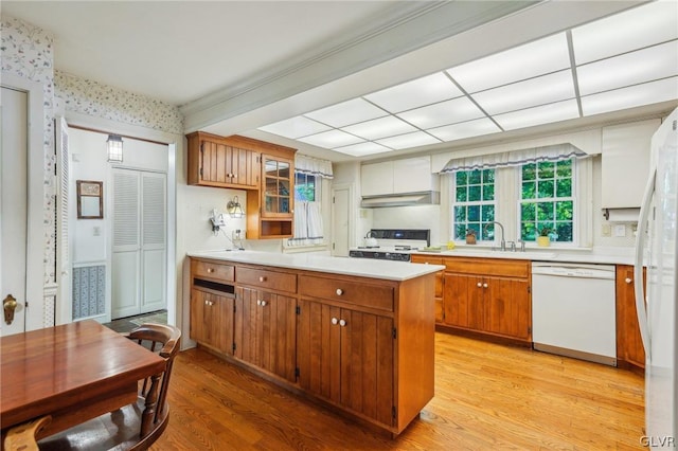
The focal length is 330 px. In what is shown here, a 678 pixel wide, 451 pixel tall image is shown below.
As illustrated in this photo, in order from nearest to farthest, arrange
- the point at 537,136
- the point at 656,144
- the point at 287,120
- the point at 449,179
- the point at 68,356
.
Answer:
the point at 68,356
the point at 656,144
the point at 287,120
the point at 537,136
the point at 449,179

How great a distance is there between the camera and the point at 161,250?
482 centimetres

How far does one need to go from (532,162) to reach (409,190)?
1.59 metres

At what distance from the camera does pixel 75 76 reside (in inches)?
107

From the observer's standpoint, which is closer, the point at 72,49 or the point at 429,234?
the point at 72,49

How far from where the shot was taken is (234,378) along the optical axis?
279 cm

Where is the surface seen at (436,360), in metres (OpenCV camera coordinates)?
(0.94, 1.29, 3.16)

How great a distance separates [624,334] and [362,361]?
2518 mm

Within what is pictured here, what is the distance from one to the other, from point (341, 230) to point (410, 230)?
1.13 metres

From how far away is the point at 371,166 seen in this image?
530 centimetres

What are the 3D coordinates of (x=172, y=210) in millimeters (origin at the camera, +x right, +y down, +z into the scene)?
(-1736, -160, 3438)

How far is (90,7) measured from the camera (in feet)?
6.14

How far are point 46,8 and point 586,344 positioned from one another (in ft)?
15.7

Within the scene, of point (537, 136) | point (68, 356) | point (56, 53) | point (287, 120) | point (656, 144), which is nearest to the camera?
point (68, 356)

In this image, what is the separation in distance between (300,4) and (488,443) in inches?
107

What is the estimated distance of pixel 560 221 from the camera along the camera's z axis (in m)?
3.98

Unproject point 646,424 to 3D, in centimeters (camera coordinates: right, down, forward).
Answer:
(170, 109, 182)

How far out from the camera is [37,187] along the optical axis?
202cm

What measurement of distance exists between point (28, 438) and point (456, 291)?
3.71 meters

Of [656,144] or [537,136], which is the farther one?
[537,136]

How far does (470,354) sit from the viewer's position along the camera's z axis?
10.9ft

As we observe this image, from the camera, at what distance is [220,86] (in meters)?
2.89

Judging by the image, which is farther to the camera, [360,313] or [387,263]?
[387,263]
